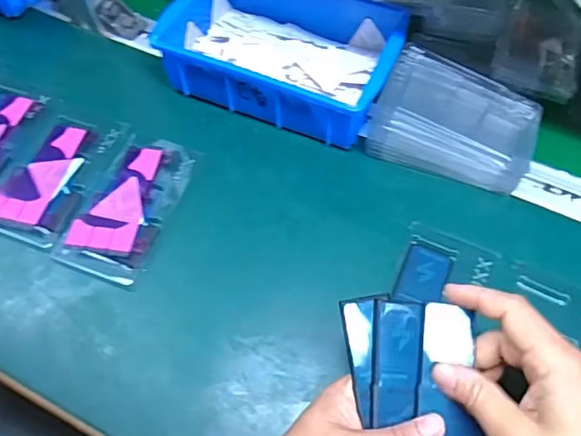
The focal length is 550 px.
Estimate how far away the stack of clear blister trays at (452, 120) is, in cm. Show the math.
Edge pixels: (378, 98), (534, 152)
Real size: about 14.1 cm
Size in the image = sqrt((534 - 378)^2 + (152 - 98)^2) = 165 px
Distance = focal length * real size / size in the image = 550 * 14.1 / 165 = 47.0 cm
